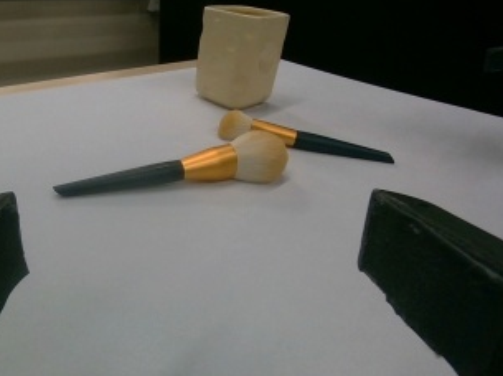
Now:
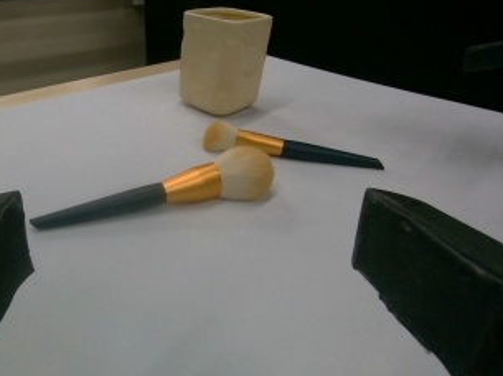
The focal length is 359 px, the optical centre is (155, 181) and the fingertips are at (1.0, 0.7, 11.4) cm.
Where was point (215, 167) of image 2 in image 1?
[231, 148]
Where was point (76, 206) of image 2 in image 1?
[96, 178]
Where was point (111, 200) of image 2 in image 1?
[130, 173]
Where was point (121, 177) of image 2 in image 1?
[139, 156]
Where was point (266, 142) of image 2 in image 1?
[279, 132]
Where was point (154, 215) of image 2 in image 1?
[171, 190]
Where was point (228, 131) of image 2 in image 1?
[243, 120]
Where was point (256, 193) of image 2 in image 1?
[270, 176]
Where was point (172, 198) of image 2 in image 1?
[189, 175]
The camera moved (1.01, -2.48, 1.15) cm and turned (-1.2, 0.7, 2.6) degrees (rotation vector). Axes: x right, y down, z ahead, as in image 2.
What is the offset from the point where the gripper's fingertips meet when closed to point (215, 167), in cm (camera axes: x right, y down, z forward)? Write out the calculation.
Same point in image 1: (231, 148)
Lens distortion: small
Corrected for the turn = (231, 148) rotated by (1.2, -0.7, -2.6) degrees = (225, 137)
Shift in y = 137 - 167 = -30 px
Pixels from centre = 137 - 181 = -44 px
Depth = (focal length * move down - pixels from centre * move ahead) / shift = (359 * (-2.48) - (-44) * 1.15) / (-30) = (-890.32 - (-50.6)) / (-30) = -839.72 / (-30) = 28.0 cm
Right of the camera = (x - centre x) * depth / focal length = (215 - 155) * 28.0 / 359 = 4.7 cm
Down from the camera = (y - centre y) * depth / focal length = (167 - 181) * 28.0 / 359 = -1.1 cm
From the fingertips = (right, down, depth) - fingertips = (4.7, -1.1, 28.0) - (1.0, 0.7, 11.4) = (3.7, -1.8, 16.6) cm
Between the fingers? no
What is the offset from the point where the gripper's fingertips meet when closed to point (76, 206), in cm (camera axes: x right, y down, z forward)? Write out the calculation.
Same point in image 1: (96, 178)
Lens distortion: small
Corrected for the turn = (96, 178) rotated by (1.2, -0.7, -2.6) degrees = (91, 173)
Shift in y = 173 - 206 = -33 px
Pixels from centre = 173 - 181 = -8 px
Depth = (focal length * move down - pixels from centre * move ahead) / shift = (359 * (-2.48) - (-8) * 1.15) / (-33) = (-890.32 - (-9.2)) / (-33) = -881.12 / (-33) = 26.7 cm
Right of the camera = (x - centre x) * depth / focal length = (76 - 155) * 26.7 / 359 = -5.9 cm
Down from the camera = (y - centre y) * depth / focal length = (206 - 181) * 26.7 / 359 = 1.9 cm
From the fingertips = (right, down, depth) - fingertips = (-5.9, 1.9, 26.7) - (1.0, 0.7, 11.4) = (-6.9, 1.2, 15.3) cm
Between the fingers? no
